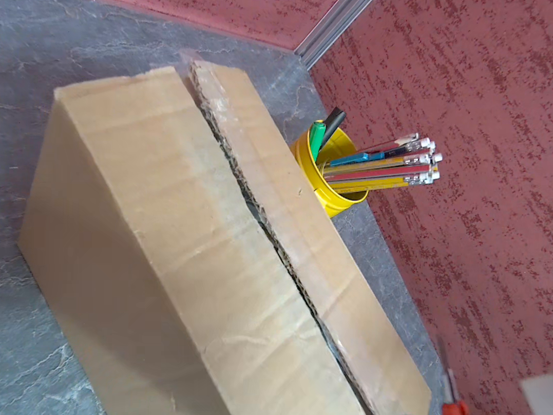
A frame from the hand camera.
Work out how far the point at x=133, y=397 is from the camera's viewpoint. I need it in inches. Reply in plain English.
Measured from the camera, the point at x=133, y=397 is 7.4 inches away.
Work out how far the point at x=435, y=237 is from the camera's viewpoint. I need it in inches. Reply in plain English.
Measured from the camera, the point at x=435, y=237 is 24.8 inches away.
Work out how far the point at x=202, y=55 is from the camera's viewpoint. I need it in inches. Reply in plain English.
Measured from the camera, the point at x=202, y=55 is 19.8 inches away.
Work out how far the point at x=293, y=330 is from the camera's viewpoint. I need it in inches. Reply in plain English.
Measured from the camera, the point at x=293, y=330 is 6.6 inches away.
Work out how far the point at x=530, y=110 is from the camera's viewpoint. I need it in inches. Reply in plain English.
Measured from the camera, the point at x=530, y=110 is 21.4 inches away.
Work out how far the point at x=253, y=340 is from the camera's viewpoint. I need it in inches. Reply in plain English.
Measured from the camera, the point at x=253, y=340 is 6.0 inches away.
